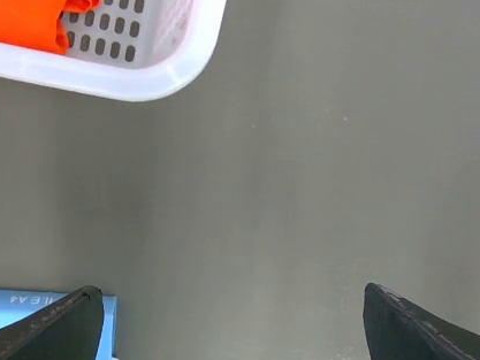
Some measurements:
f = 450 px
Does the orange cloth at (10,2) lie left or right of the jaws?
left

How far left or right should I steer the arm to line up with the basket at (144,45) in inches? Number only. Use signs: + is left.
+2.2

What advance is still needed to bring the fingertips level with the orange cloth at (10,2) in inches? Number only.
7.0

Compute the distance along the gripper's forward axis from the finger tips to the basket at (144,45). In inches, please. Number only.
7.8

